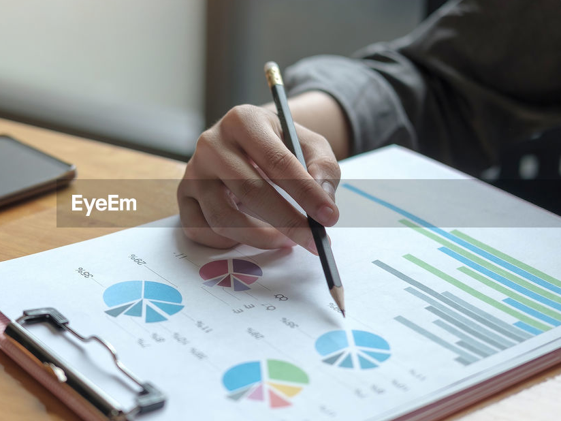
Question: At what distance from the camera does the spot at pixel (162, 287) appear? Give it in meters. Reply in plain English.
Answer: Measured from the camera, the spot at pixel (162, 287) is 0.48 m away.

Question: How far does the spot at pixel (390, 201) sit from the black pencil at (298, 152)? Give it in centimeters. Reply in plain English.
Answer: The actual distance between the black pencil at (298, 152) and the spot at pixel (390, 201) is close to 7 cm.

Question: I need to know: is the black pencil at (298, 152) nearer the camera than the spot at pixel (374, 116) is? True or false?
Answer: True.

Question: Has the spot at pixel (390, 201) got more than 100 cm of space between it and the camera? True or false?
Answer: False.

